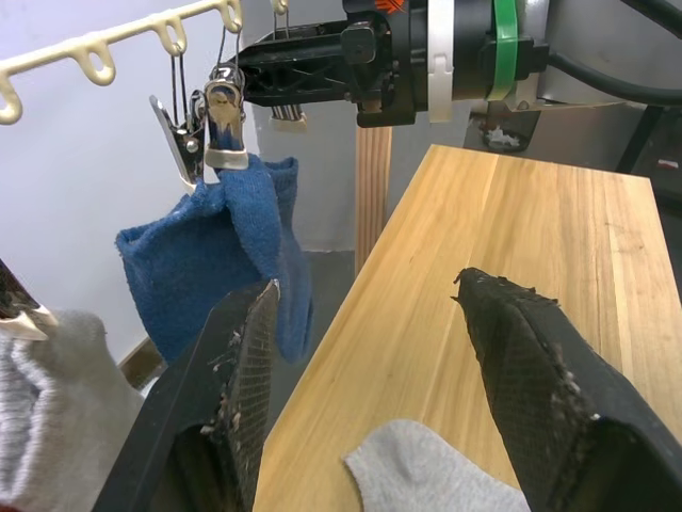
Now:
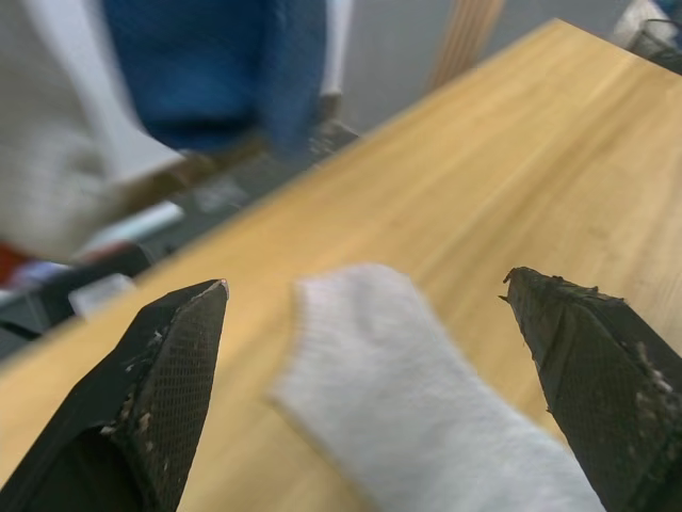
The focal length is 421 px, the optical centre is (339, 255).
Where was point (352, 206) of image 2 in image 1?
[354, 374]
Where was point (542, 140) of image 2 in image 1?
[464, 256]
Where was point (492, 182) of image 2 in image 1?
[444, 308]
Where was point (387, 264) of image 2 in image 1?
[400, 413]
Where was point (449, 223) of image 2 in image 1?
[428, 357]
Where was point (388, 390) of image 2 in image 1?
out of view
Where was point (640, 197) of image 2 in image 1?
[549, 275]
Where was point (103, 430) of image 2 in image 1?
on the gripper
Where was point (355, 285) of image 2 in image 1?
[386, 443]
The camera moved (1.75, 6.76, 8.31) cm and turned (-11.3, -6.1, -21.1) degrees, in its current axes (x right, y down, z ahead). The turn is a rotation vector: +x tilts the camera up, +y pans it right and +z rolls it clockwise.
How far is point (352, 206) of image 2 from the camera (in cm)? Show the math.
In image 1: (354, 374)
Lens distortion: small
With the camera's turn undone = (354, 374) rotated by (11.3, 6.1, 21.1) degrees = (369, 296)
Shift in y = 296 - 206 = 90 px
Pixels from centre = 296 - 255 = 41 px
Depth = (focal length * move down - pixels from centre * move ahead) / shift = (421 * 6.76 - 41 * 8.31) / 90 = (2845.96 - 340.71) / 90 = 2505.25 / 90 = 27.8 cm
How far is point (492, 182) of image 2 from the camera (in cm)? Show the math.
In image 1: (444, 308)
Lens distortion: small
With the camera's turn undone = (444, 308) rotated by (11.3, 6.1, 21.1) degrees = (479, 270)
Shift in y = 270 - 182 = 88 px
Pixels from centre = 270 - 255 = 15 px
Depth = (focal length * move down - pixels from centre * move ahead) / shift = (421 * 6.76 - 15 * 8.31) / 88 = (2845.96 - 124.65) / 88 = 2721.31 / 88 = 30.9 cm
